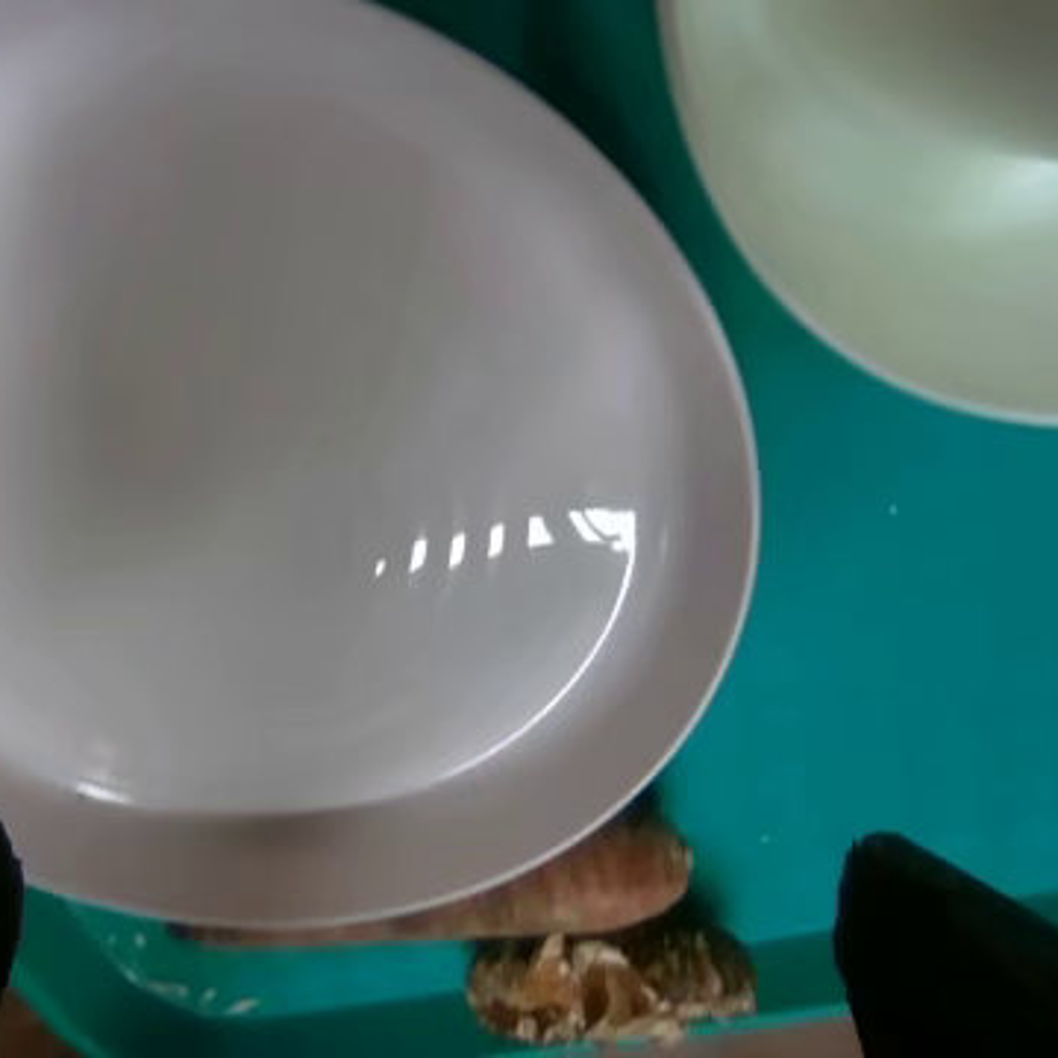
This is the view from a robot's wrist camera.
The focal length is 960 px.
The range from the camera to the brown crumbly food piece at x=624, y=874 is 20 cm.
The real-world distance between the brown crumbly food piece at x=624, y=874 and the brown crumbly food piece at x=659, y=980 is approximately 4 cm.
